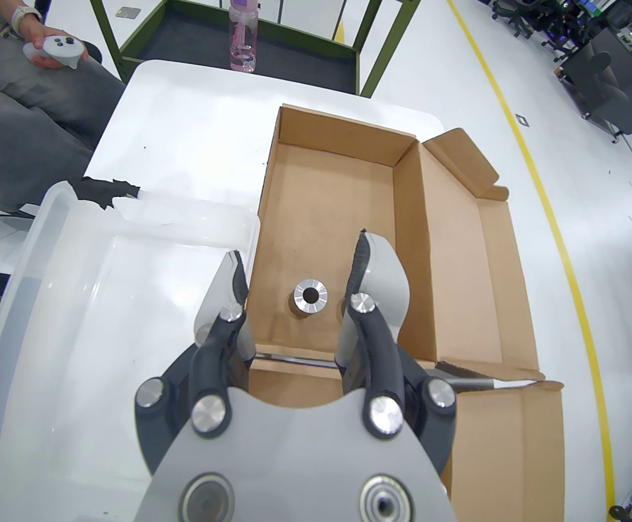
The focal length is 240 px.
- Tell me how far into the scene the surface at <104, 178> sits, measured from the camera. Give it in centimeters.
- Roughly 32.0 centimeters.
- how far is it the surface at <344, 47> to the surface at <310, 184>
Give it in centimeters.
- Somewhere around 72.7 centimeters.
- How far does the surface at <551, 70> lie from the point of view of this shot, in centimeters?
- Around 237.3 centimeters.
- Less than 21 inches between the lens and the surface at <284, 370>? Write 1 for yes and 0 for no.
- 1
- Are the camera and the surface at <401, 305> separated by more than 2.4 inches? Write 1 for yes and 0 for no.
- 1
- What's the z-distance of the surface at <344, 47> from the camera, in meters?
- Approximately 0.772 meters.
